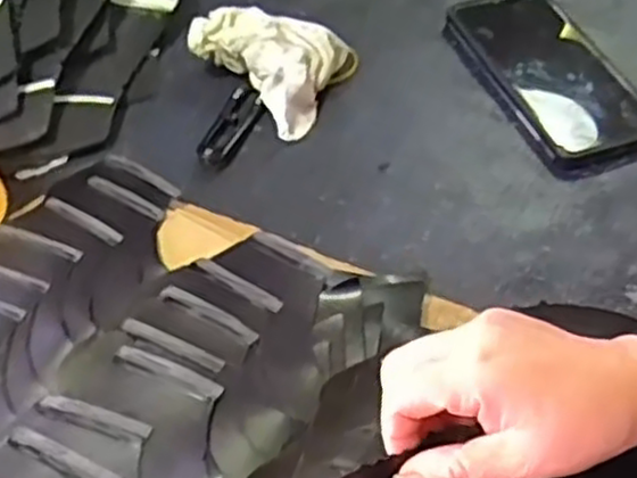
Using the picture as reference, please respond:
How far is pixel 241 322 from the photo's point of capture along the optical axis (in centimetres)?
38.0

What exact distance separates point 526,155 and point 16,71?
0.294m

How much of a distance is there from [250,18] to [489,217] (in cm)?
19.1

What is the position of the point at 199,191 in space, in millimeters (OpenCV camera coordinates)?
(-63, -25, 461)

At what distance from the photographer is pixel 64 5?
517 mm

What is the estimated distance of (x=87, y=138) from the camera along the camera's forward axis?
0.491m

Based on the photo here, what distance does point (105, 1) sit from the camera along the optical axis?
0.537 m

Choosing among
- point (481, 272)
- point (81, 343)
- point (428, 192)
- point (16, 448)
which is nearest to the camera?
point (16, 448)

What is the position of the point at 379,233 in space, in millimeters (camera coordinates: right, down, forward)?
(33, -3, 443)

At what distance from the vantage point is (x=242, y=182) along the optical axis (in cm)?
47.0

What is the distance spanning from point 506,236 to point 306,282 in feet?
0.399

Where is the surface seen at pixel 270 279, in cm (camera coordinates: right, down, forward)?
(-2.2, 2.0, 39.8)

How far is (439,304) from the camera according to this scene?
40.5 centimetres

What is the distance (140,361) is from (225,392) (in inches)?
1.59

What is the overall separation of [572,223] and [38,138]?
0.985 feet

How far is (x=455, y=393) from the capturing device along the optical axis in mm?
295

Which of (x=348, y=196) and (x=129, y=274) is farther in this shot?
(x=348, y=196)

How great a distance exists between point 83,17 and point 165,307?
22.8 centimetres

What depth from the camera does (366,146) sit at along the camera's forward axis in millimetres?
492

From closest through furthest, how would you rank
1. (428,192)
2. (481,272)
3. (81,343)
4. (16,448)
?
(16,448), (81,343), (481,272), (428,192)

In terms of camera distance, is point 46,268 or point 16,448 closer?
point 16,448

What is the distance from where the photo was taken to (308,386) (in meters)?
0.356

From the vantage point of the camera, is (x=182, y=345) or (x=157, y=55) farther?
(x=157, y=55)
